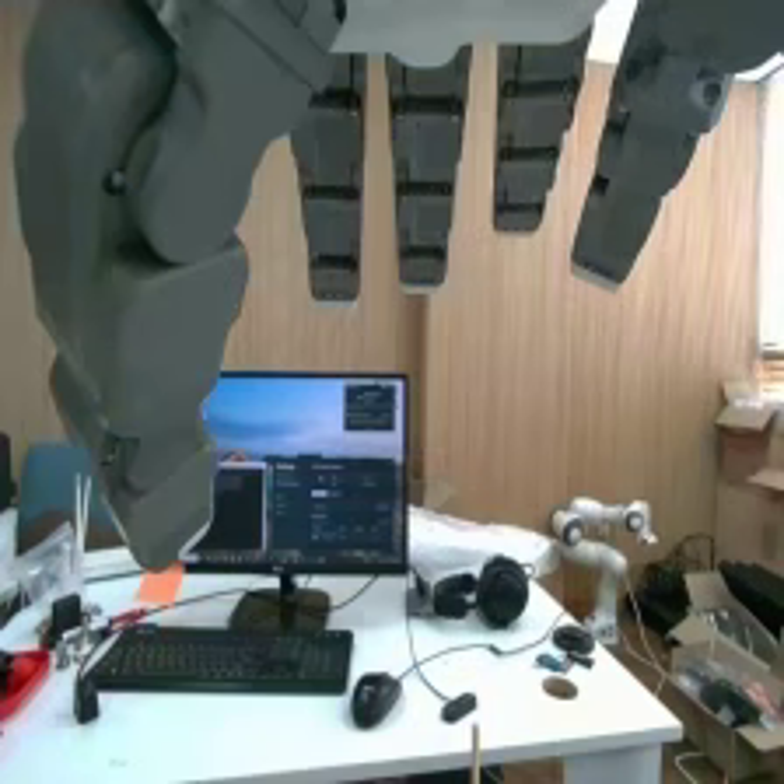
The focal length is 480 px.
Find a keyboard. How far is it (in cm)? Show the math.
Position in the image: (145, 656)
Endpoints: (107, 657), (348, 662)
Apparent span = sqrt((348 - 107)^2 + (662 - 657)^2) = 241 px
True span: about 43.0 cm
Depth = focal length * true span / apparent span = 480 * 43.0 / 241 = 85.6 cm
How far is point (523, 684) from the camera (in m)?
0.831
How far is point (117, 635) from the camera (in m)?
0.950
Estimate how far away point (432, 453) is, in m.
2.589
